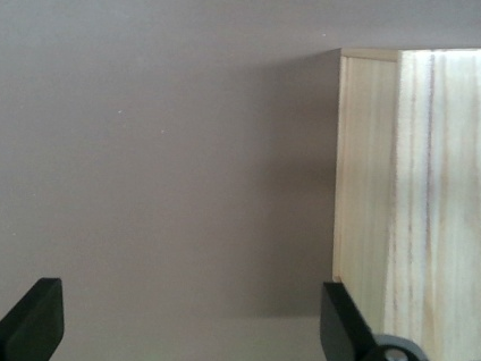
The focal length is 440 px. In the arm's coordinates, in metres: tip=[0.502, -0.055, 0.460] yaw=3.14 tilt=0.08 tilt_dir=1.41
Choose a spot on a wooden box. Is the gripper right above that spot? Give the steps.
Wooden box: at (457, 260)
Going straight down, the gripper lands at: (217, 128)
Gap right in the picture ≈ 0.241 m
Gap up in the picture ≈ -0.108 m
Picture right, in the arm's axes = (cos(yaw), sin(yaw)) = (cos(3.14), sin(3.14)) = (-1.000, 0.002)
Picture up, in the arm's axes = (-sin(yaw), cos(yaw)) = (-0.002, -1.000)
Move = gap right · picture right + gap up · picture up = 0.241 · (-1.000, 0.002) + (-0.108) · (-0.002, -1.000) = (-0.241, 0.108) m
Target = tip + move = (0.502, -0.055) + (-0.241, 0.108) = (0.261, 0.053) m
Distance to move = √((-0.241)² + 0.108²) = 0.264 m
Lined up (within 0.02 m)? 0.264 ≥ 0.02, so no
